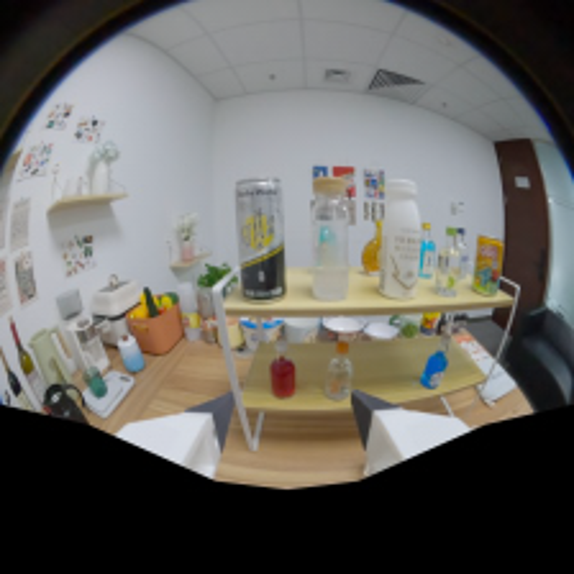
The overall length of the tall black-and-yellow can works out to 13.3 cm.
The true width of the tall black-and-yellow can is 4.9 cm.
In camera coordinates, the two-tier wooden shelf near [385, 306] has a depth of 24.4 cm.
